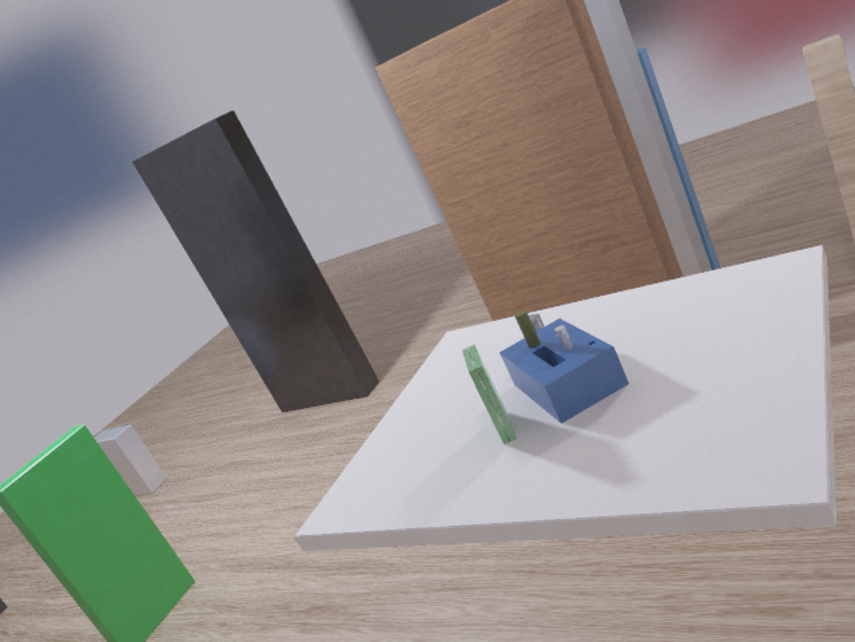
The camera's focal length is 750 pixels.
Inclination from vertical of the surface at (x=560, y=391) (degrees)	0
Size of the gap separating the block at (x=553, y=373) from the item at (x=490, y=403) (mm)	43
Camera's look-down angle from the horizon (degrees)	19
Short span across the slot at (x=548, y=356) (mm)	22
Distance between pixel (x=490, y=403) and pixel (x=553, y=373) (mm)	97
